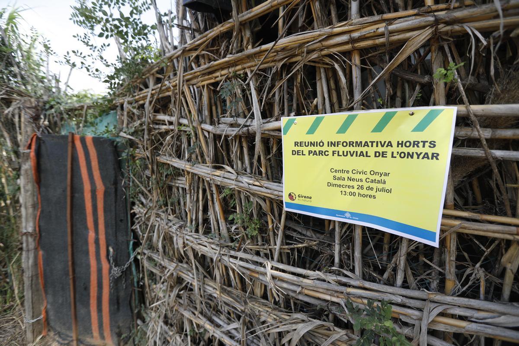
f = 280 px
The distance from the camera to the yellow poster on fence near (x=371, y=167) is 71 centimetres.
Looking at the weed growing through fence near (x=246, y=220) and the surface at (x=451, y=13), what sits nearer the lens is the surface at (x=451, y=13).
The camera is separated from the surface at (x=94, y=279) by 136 centimetres.
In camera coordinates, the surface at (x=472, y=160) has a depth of 67 centimetres.
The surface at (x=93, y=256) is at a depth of 136 centimetres.
